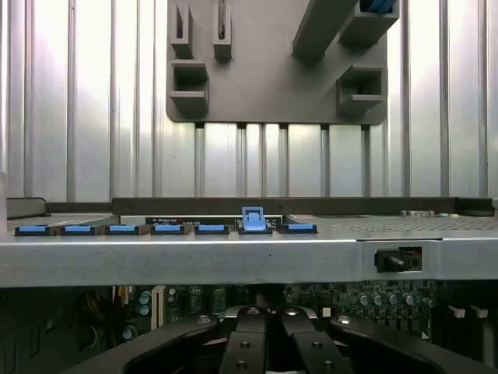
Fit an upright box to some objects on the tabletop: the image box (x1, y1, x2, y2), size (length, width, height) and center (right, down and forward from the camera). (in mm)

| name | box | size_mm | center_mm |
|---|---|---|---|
| gray plastic holder | [336, 64, 387, 120] | [35, 32, 44] | [97, -83, 273] |

